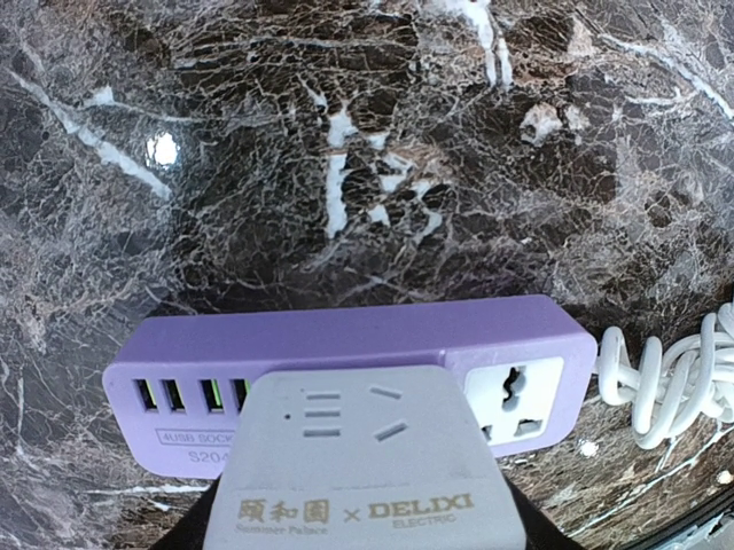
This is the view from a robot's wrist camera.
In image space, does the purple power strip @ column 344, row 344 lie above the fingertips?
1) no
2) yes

2) yes

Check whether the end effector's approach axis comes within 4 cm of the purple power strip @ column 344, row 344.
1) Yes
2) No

1) Yes

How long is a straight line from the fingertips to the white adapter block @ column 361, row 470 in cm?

3 cm

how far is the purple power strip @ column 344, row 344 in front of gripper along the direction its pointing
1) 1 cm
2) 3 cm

2) 3 cm

